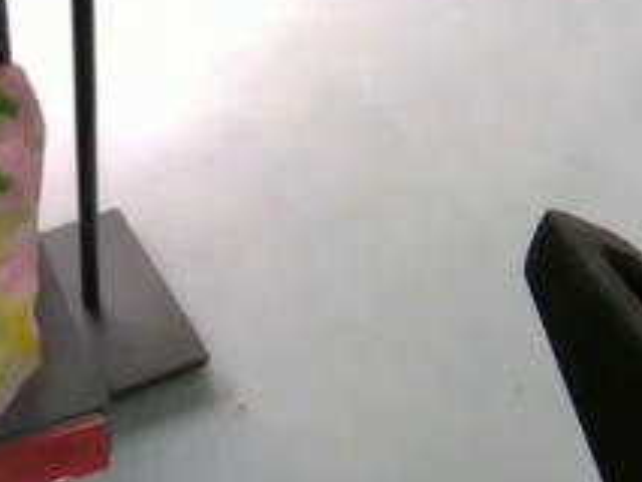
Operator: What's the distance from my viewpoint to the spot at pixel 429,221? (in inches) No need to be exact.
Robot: 64
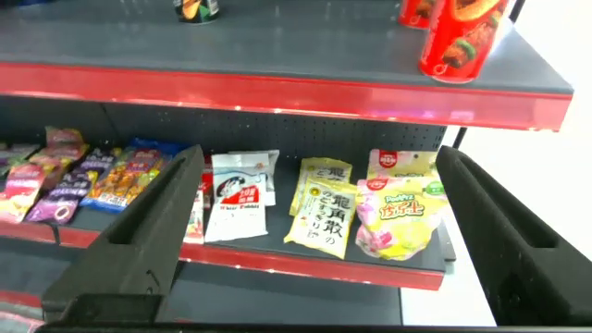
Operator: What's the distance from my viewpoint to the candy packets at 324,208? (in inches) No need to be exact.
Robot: 28
